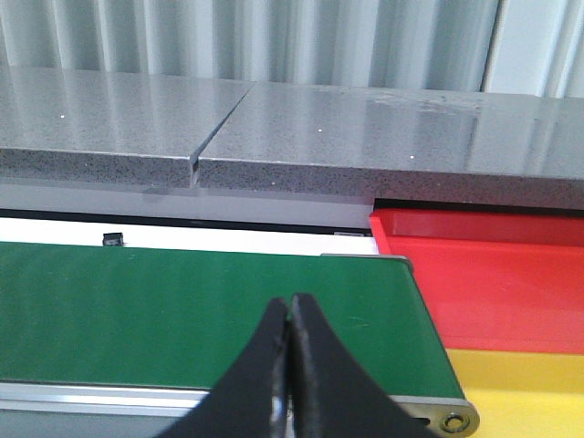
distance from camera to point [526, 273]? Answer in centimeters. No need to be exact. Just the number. 50
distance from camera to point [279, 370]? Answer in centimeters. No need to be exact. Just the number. 8
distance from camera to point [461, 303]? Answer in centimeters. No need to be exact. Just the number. 44
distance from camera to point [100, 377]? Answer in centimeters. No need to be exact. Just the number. 25
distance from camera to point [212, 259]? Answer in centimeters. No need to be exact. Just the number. 37
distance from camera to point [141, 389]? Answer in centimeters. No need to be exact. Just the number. 24
